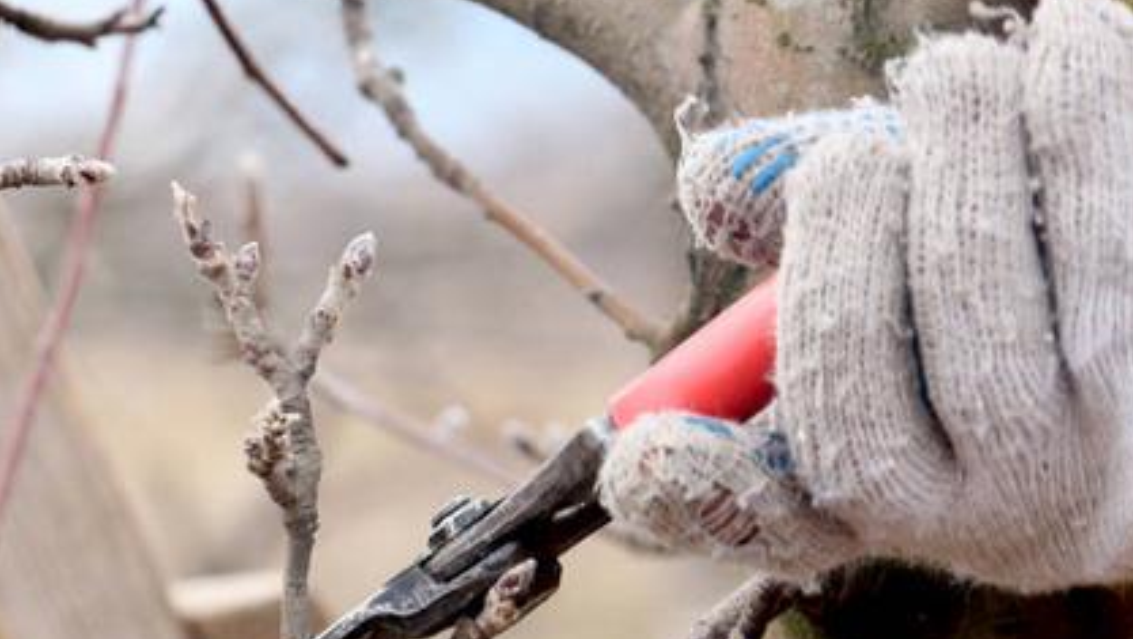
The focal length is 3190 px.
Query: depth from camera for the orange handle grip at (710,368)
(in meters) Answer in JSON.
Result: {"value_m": 0.481}
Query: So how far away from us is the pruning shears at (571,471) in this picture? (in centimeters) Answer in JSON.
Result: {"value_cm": 48.8}
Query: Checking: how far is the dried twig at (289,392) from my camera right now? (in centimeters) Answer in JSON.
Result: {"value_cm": 51.3}
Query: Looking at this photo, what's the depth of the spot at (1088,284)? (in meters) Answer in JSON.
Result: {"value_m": 0.457}
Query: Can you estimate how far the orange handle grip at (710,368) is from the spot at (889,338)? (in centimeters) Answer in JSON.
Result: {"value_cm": 3.3}
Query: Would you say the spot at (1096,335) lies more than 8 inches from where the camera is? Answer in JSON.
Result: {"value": true}
